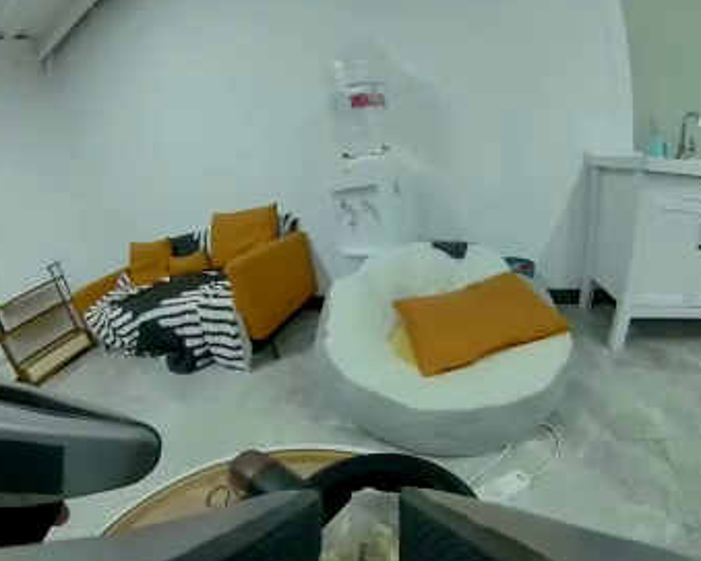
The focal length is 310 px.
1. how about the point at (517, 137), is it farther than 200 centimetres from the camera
no
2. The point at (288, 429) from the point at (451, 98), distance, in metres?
Approximately 1.634 metres.
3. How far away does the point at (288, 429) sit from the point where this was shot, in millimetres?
Depth: 1044 millimetres.
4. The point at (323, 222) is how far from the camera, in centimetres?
It's 181.8 centimetres away.
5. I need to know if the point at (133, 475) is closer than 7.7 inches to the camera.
yes
